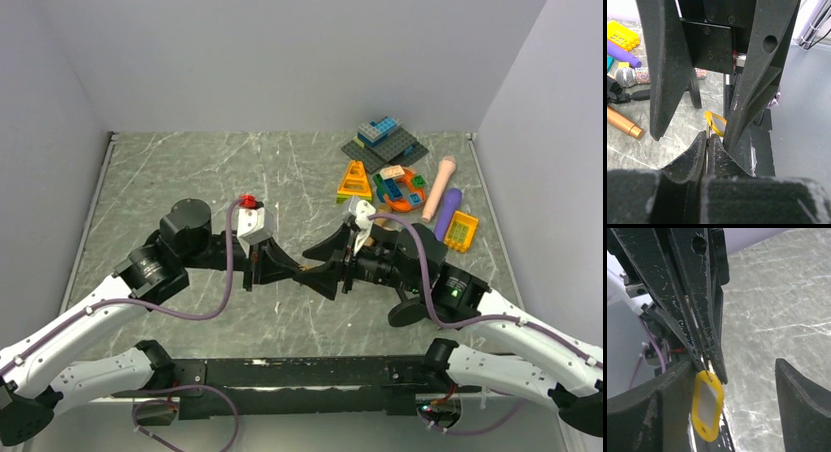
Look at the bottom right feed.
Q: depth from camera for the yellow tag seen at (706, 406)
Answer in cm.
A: Its depth is about 13.7 centimetres.
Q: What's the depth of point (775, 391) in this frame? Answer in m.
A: Roughly 0.440 metres from the viewpoint.
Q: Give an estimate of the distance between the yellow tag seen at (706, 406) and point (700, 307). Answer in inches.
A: Just about 2.2 inches.
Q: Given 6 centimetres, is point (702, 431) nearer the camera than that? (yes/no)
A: No
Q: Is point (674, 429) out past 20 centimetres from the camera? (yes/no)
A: No
